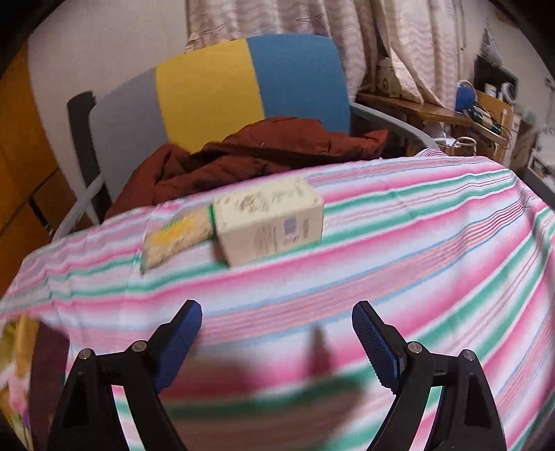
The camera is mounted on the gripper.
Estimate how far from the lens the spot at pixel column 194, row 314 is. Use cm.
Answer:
10.2 centimetres
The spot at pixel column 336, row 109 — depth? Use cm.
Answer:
72.0 centimetres
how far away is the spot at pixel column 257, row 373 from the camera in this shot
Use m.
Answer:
0.130 metres
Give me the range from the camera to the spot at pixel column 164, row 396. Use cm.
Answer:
11.8 centimetres
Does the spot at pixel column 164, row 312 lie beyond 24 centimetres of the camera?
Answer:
No
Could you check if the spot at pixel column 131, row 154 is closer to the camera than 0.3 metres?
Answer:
No
